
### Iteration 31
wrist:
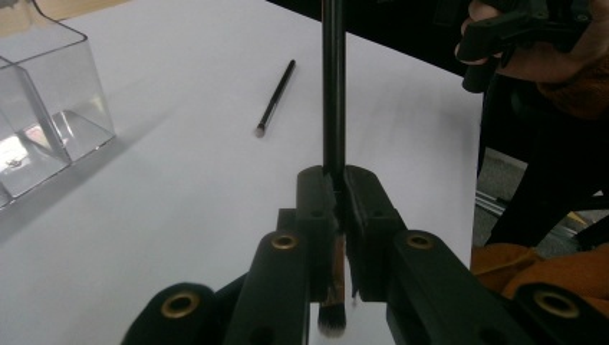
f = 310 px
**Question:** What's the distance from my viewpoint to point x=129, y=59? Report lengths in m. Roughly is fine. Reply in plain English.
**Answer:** Point x=129, y=59 sits 0.34 m from the camera.

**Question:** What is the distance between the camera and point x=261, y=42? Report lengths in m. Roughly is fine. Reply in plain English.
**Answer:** The camera's distance to point x=261, y=42 comes out to 0.42 m.

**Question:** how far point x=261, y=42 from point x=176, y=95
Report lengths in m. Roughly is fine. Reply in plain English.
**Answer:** The estimated distance from point x=176, y=95 to point x=261, y=42 is 0.17 m.

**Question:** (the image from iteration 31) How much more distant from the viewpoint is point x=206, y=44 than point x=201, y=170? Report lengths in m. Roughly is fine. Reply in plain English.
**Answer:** Behind point x=201, y=170, at a greater camera distance, sits point x=206, y=44, by 0.13 m.


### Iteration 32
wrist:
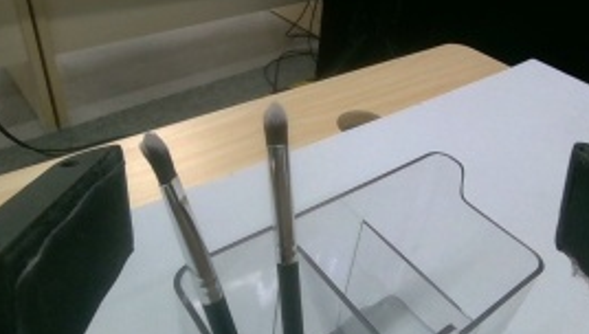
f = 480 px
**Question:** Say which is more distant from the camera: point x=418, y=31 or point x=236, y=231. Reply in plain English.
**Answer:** Out of point x=418, y=31 and point x=236, y=231, the one further from the camera is point x=418, y=31.

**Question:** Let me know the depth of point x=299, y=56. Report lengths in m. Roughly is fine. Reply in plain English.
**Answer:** The image puts point x=299, y=56 at a depth of 2.00 m.

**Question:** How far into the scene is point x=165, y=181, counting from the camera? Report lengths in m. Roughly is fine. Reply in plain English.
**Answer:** The camera sees point x=165, y=181 at a depth of 0.14 m.

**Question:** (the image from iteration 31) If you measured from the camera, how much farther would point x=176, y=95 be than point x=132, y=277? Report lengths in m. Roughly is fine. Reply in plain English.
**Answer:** The extra depth of point x=176, y=95 over point x=132, y=277 is 0.12 m.

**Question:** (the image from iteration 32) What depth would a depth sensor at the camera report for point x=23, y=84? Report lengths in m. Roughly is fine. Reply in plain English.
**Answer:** Point x=23, y=84 lies at roughly 1.40 m from the camera.

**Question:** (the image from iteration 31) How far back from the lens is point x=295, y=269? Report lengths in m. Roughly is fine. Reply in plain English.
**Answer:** Measured from the camera, point x=295, y=269 is 0.06 m away.

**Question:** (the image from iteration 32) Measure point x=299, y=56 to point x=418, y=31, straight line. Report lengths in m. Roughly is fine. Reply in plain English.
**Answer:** Going straight from point x=299, y=56 to point x=418, y=31 covers 0.71 m.

